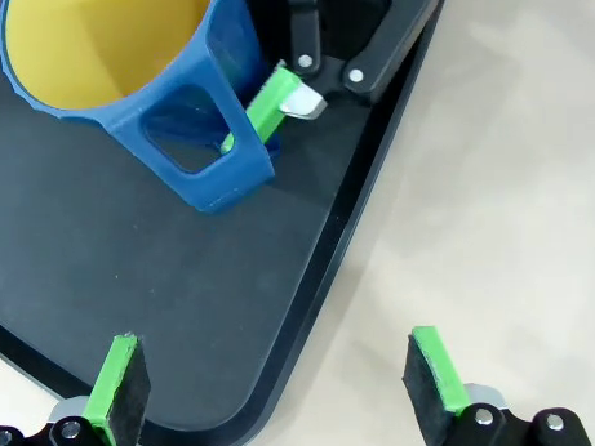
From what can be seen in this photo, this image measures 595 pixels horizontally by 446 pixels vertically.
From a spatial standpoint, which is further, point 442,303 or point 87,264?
point 87,264

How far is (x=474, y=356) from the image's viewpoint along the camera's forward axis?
0.716 ft

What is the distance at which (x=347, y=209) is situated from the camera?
0.704ft

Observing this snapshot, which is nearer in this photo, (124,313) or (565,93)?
(565,93)

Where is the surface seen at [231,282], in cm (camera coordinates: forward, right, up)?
(23.0, -3.3, -3.0)

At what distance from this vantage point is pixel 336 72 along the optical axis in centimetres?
16.2

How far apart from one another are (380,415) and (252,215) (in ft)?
0.399

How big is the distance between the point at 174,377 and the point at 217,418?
3.2 cm

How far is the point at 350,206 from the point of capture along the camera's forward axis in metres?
0.214

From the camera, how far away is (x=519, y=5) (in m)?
0.211

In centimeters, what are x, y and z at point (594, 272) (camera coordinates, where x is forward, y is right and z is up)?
(20.9, 15.4, -2.6)

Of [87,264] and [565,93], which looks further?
[87,264]

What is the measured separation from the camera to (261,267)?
0.228 m

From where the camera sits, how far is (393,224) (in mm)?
223

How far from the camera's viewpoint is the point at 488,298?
21.7 centimetres

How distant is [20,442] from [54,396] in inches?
6.84

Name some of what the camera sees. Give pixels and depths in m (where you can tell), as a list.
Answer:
- cup [129, 40]
- tray [60, 285]: 0.244 m

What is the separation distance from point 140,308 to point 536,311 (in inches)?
8.11
